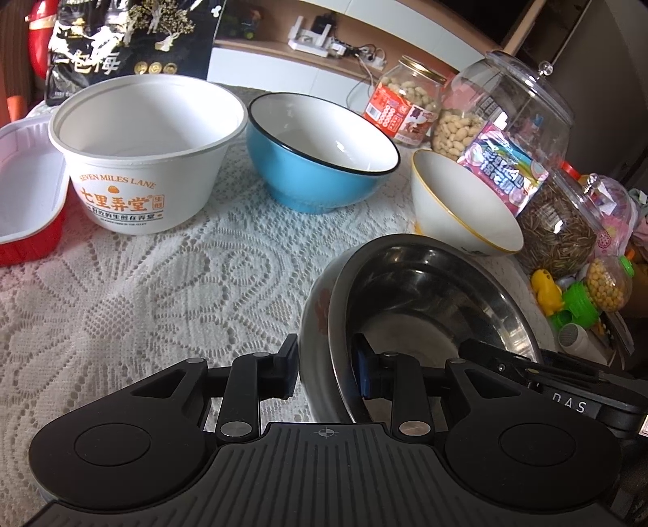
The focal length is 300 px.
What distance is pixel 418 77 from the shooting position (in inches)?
16.11

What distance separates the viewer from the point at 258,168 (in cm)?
23.4

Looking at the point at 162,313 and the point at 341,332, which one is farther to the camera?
the point at 162,313

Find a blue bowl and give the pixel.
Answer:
[320, 158]

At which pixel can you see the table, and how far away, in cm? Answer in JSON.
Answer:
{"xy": [142, 292], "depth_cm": 16.5}

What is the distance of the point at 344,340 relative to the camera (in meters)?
0.12

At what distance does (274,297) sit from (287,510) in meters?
0.17

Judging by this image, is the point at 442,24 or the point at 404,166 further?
the point at 442,24

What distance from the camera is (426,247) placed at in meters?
0.20

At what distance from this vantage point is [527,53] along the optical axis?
4.647 feet

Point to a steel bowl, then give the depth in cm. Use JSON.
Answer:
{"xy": [438, 308], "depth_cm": 21.3}

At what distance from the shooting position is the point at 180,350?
15.5 centimetres

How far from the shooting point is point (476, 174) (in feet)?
1.26

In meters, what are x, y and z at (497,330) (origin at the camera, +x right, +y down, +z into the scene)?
(0.130, 0.047, 0.198)

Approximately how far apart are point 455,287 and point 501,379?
13.9cm

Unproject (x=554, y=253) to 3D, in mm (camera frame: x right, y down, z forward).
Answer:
(331, -20, 345)

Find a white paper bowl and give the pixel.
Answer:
(150,150)

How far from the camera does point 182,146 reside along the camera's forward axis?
255 mm

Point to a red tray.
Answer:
(28, 195)

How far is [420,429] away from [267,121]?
268 millimetres

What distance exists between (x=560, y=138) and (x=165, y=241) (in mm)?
612

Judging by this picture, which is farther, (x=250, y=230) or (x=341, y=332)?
(x=250, y=230)
